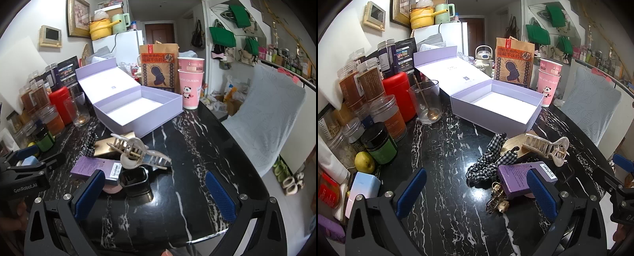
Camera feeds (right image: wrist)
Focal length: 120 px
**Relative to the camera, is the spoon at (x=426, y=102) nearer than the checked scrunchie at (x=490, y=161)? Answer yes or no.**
No.

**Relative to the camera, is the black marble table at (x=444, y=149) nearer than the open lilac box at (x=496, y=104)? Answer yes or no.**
Yes.

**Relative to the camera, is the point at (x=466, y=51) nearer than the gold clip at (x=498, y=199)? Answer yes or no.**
No.

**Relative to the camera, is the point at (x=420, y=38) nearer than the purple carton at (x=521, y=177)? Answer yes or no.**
No.

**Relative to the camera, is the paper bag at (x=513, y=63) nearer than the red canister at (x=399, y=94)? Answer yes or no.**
No.

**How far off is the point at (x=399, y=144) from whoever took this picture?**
About 10.7 in from the camera.

